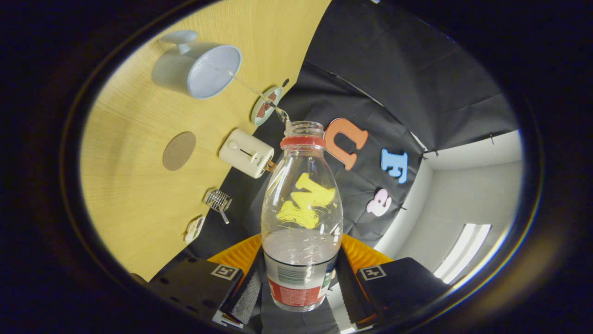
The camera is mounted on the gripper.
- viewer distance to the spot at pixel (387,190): 113cm
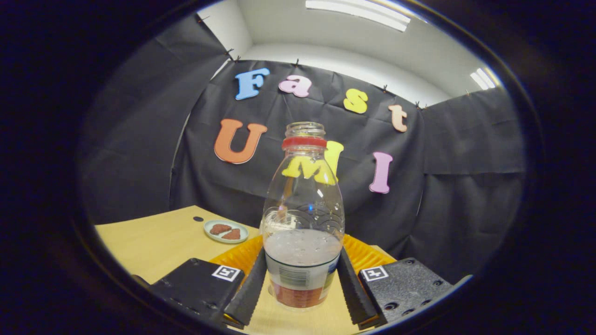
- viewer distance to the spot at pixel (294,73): 97cm
